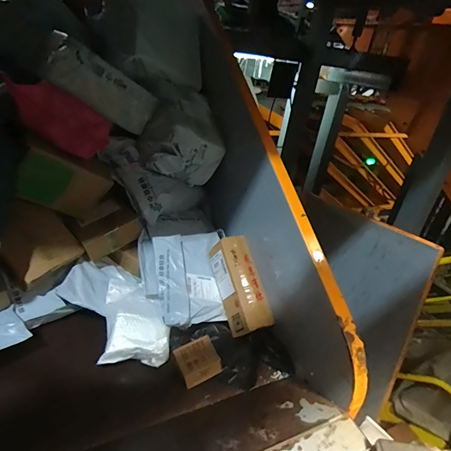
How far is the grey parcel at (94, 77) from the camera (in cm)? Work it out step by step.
Edges: (49, 51), (150, 117)
True size ~ 32.4 cm
Size in the image = sqrt((150 - 49)**2 + (117 - 51)**2) = 121 px
Focal length ~ 330 px
Distance = focal length * true size / size in the image = 330 * 32.4 / 121 = 88.4 cm
